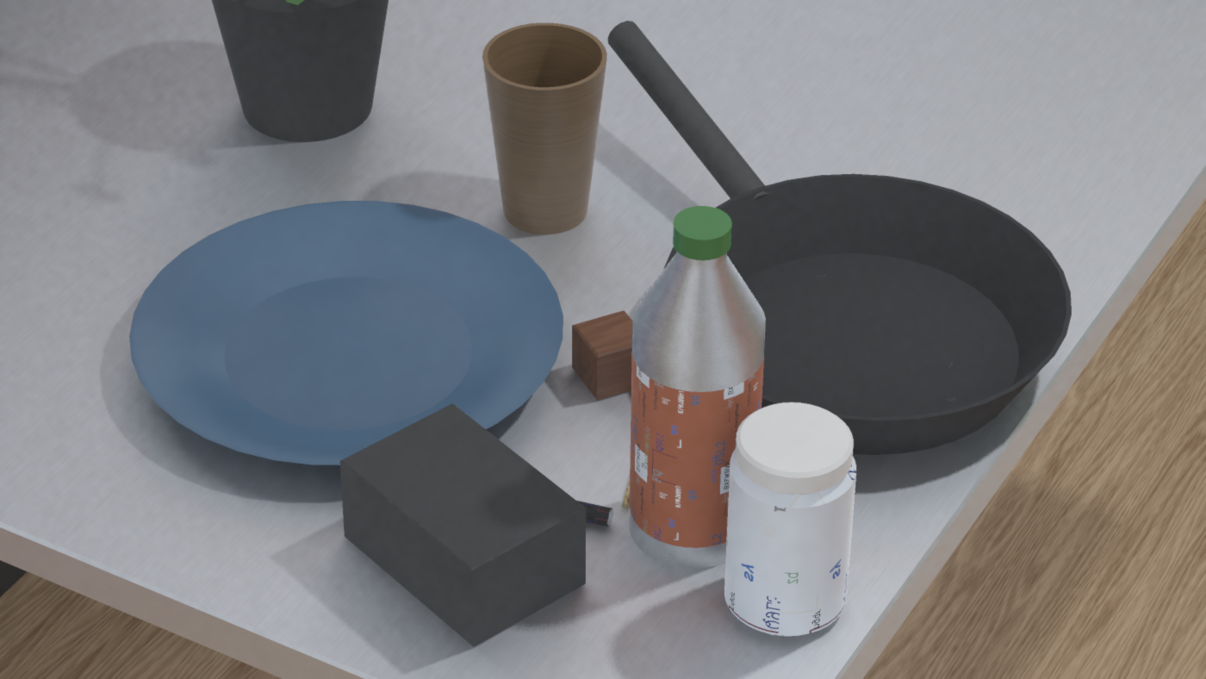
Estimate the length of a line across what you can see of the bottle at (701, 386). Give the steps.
Actual span ≈ 6.9 cm
Opposite edges: (632, 385), (762, 388)
Span in the image = √((762 − 632)² + (388 − 385)²) = 130 px
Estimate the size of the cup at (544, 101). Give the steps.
Actual span ≈ 13.1 cm
Opposite edges: (544, 22), (544, 233)
Span in the image = 233 − 22 = 211 px
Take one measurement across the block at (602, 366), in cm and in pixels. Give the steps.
Actual span ≈ 4.8 cm
Opposite edges: (602, 316), (602, 398)
Span in the image = 398 − 316 = 82 px
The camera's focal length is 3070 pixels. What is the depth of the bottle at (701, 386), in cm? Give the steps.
Distance from the camera = focal length × actual span / span in the image = 3070 × 6.9 / 130 = 162.9 cm
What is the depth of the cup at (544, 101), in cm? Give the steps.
Distance from the camera = focal length × actual span / span in the image = 3070 × 13.1 / 211 = 190.6 cm
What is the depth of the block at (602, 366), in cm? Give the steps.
Distance from the camera = focal length × actual span / span in the image = 3070 × 4.8 / 82 = 179.7 cm
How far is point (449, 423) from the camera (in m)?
1.684
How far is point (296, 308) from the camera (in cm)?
185.1
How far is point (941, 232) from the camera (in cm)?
188.5
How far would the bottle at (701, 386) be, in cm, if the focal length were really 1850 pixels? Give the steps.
Distance from the camera = focal length × actual span / span in the image = 1850 × 6.9 / 130 = 98.2 cm
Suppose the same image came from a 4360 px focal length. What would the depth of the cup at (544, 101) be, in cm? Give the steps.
Distance from the camera = focal length × actual span / span in the image = 4360 × 13.1 / 211 = 270.7 cm
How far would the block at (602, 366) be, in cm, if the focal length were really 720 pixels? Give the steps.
Distance from the camera = focal length × actual span / span in the image = 720 × 4.8 / 82 = 42.1 cm
